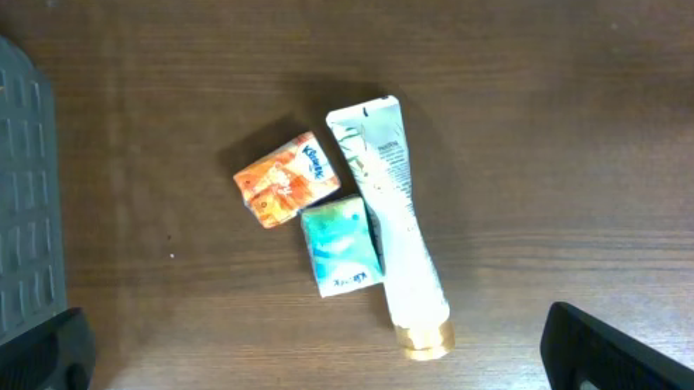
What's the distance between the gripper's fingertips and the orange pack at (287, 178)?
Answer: Approximately 28.0 cm
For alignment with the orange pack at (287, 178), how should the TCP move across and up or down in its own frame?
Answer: Left 2.8 cm; down 9.8 cm
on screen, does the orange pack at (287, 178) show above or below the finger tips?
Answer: Above
